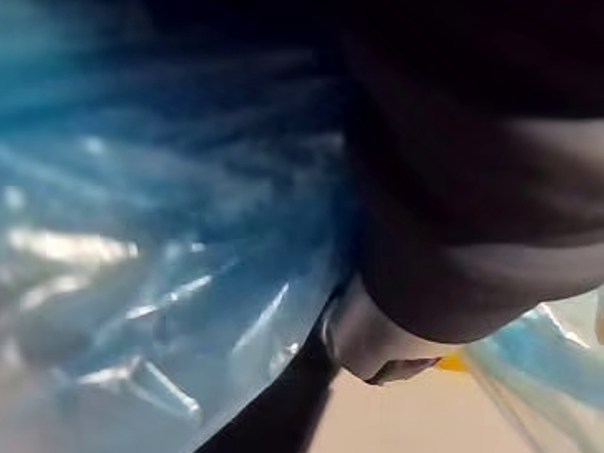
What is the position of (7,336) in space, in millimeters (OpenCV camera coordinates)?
(-54, 21, 101)

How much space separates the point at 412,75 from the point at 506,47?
0.013 m

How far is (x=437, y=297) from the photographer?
0.282 feet

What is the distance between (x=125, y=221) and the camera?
11.0 centimetres

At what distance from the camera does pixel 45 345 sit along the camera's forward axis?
10.3 cm

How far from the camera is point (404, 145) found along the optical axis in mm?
77

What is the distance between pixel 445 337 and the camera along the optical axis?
0.092 metres

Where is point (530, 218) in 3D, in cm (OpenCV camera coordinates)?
(3.3, -0.1, 6.9)

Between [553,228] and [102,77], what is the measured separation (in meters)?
0.088

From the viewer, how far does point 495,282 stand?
0.256ft

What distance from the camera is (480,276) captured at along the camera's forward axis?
0.257 ft

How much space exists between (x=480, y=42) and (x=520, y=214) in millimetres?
24

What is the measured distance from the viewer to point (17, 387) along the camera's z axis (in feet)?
0.330

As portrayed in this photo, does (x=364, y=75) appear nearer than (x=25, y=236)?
Yes

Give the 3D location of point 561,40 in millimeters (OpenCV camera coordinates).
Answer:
(33, -24, 63)

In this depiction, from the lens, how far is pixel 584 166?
6.1 centimetres

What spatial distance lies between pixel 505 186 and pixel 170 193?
72mm

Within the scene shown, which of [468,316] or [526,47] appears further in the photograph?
[468,316]

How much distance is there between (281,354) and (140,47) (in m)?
0.068
